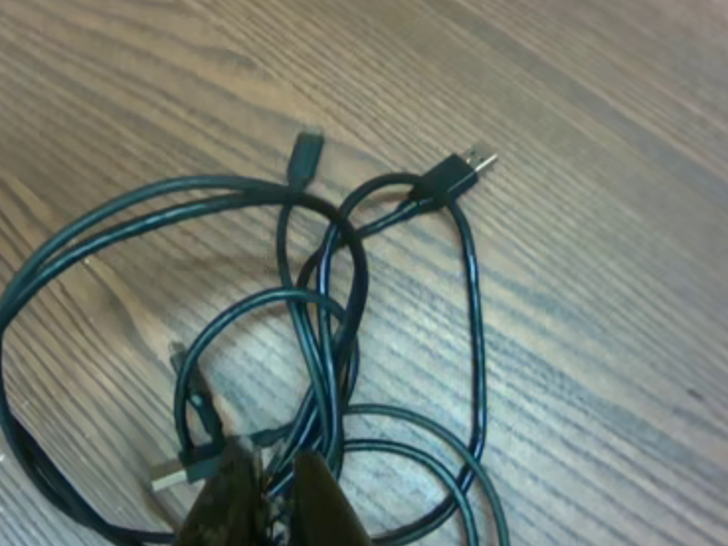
Prompt: Quick one: depth of the spot at pixel [248, 74]?
[a] 30.2 cm
[b] 57.6 cm
Response: [a]

Prompt: What's the depth to the spot at pixel [125, 461]?
[a] 25.3 cm
[b] 39.7 cm
[c] 10.2 cm
[d] 16.1 cm
Response: [a]

Prompt: Which one is closer to the lens, the spot at pixel [422, 30] or the spot at pixel [206, 331], in this image?
[a] the spot at pixel [422, 30]
[b] the spot at pixel [206, 331]
Response: [b]

